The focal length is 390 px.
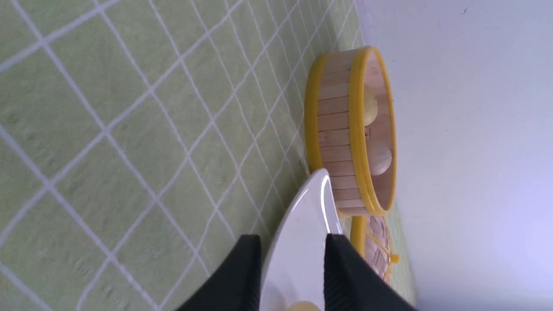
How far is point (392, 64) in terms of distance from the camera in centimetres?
79.2

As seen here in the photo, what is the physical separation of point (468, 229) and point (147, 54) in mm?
980

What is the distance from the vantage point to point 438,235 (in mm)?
1027

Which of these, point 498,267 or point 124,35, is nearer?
point 124,35

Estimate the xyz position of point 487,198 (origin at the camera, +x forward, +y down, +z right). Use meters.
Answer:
(0.918, 0.090, 0.487)

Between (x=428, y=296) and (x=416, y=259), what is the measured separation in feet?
0.537

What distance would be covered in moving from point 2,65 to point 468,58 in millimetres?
775

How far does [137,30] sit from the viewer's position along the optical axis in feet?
0.647

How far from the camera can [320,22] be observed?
0.514m

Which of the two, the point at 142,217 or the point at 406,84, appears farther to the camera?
the point at 406,84

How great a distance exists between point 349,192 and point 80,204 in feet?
1.177

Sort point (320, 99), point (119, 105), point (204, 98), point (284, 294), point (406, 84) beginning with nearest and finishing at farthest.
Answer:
point (119, 105) < point (204, 98) < point (284, 294) < point (320, 99) < point (406, 84)

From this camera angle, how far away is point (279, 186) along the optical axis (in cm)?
34.7

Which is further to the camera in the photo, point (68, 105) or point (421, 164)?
point (421, 164)

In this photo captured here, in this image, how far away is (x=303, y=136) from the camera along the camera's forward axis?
0.415 meters

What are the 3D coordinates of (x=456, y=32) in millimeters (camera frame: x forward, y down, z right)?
(721, -236, 325)

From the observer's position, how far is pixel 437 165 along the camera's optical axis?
35.63 inches

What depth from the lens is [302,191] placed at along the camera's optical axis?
0.353 meters

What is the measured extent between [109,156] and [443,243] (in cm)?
102.7

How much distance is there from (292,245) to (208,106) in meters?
0.160

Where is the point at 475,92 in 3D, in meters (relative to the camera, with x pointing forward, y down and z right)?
(0.777, -0.135, 0.388)

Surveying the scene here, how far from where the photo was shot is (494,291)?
1.081 meters

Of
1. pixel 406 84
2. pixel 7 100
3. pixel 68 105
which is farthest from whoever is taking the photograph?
pixel 406 84
